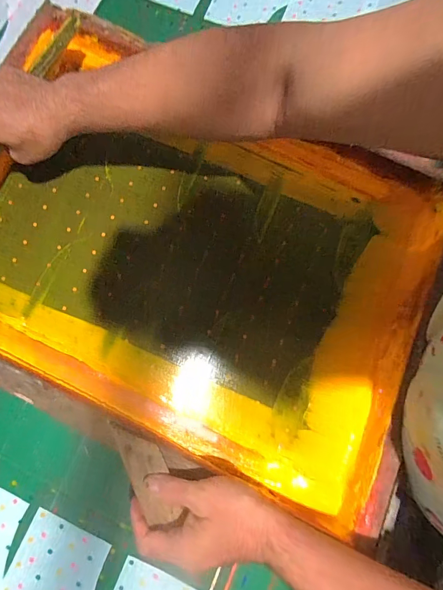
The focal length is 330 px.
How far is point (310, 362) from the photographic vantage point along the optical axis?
472mm

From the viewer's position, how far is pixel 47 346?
0.416 m

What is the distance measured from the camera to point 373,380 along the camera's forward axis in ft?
1.598

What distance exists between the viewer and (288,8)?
1.906ft

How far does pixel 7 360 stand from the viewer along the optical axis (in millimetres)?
377

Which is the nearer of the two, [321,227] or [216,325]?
[216,325]

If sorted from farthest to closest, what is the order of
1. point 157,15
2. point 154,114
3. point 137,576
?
1. point 157,15
2. point 137,576
3. point 154,114

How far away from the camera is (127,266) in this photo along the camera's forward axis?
45.3 cm

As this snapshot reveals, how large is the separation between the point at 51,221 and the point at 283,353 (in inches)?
14.74

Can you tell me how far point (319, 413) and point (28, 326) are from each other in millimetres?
404

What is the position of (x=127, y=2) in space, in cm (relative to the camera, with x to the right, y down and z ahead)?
(-16.1, -48.6, 52.3)

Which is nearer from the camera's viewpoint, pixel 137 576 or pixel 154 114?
pixel 154 114

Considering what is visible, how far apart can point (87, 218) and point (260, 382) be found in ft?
1.093

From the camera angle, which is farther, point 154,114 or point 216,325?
point 216,325

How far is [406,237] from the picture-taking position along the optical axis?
0.518 metres

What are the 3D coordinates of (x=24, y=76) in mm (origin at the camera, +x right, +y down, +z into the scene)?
(-221, -243, 335)

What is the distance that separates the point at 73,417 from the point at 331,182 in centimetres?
48.1

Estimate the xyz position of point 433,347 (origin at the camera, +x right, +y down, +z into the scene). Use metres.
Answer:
(0.218, 0.056, 0.394)

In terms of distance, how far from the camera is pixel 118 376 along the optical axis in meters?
0.425

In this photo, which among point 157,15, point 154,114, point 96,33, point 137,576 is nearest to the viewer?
point 154,114

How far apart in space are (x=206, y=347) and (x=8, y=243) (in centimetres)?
31.3

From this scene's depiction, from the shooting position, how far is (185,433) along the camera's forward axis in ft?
1.406

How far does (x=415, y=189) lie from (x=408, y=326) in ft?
0.675
